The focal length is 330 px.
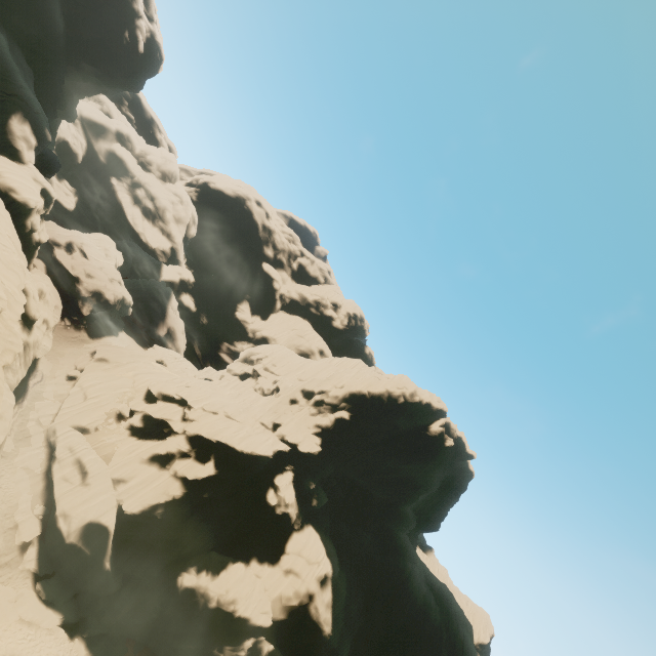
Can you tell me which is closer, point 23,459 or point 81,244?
point 23,459

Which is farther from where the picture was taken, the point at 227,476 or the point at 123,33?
the point at 123,33

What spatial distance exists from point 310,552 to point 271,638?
7.77 m

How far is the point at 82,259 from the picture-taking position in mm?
51438

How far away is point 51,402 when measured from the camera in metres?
36.4

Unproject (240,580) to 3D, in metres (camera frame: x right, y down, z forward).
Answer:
(-8.35, 24.07, 31.25)

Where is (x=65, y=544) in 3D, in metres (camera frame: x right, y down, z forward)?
(-22.26, 18.35, 27.77)

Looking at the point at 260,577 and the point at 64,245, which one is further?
the point at 64,245

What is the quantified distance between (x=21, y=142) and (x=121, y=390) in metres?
29.1

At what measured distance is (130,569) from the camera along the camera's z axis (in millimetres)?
30344

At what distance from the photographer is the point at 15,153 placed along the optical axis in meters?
34.8

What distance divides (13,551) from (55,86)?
55450mm

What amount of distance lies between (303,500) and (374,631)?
2021 cm

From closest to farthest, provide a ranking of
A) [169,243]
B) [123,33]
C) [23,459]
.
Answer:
[23,459] → [123,33] → [169,243]

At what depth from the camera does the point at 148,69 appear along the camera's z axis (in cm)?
5438

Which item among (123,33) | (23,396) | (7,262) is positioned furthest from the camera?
(123,33)

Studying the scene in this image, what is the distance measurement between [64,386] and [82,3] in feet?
163

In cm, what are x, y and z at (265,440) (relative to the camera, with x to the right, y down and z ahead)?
(-753, 1363, 3984)

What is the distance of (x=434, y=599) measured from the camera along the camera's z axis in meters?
49.0

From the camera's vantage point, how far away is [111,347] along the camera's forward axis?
4722 cm

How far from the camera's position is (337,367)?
235 ft

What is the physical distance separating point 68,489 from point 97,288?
33.1m

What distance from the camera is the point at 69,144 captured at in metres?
64.9
